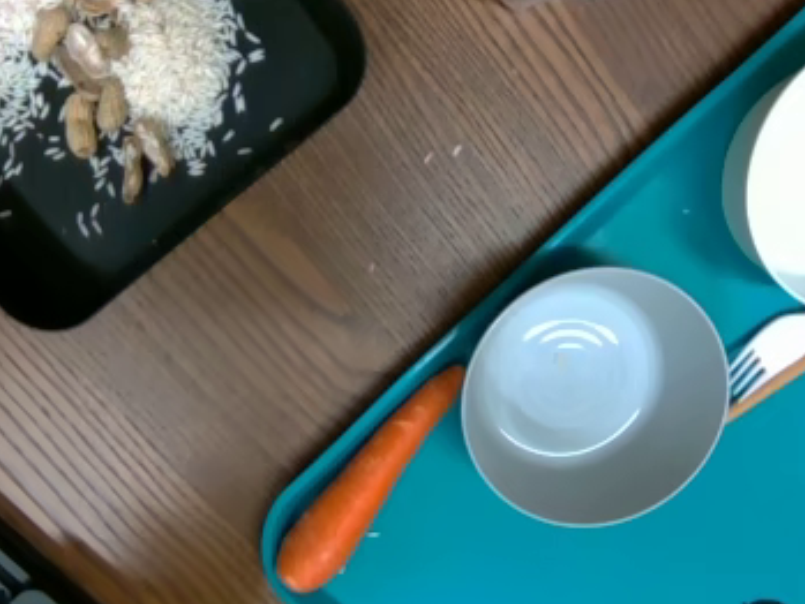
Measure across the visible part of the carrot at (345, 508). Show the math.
Real span ≈ 12.7 cm
Edges: (290, 586), (443, 372)
Span in pixels = √((443 − 290)² + (586 − 372)²) = 263 px
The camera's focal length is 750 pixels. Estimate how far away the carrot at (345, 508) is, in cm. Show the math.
Distance = focal length × real span ÷ span in pixels = 750 × 12.7 ÷ 263 = 36.2 cm
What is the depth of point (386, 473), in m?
0.359
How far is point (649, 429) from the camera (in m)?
0.368
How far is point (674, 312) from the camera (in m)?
0.347
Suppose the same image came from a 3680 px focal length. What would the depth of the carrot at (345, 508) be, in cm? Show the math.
Distance = focal length × real span ÷ span in pixels = 3680 × 12.7 ÷ 263 = 177.7 cm
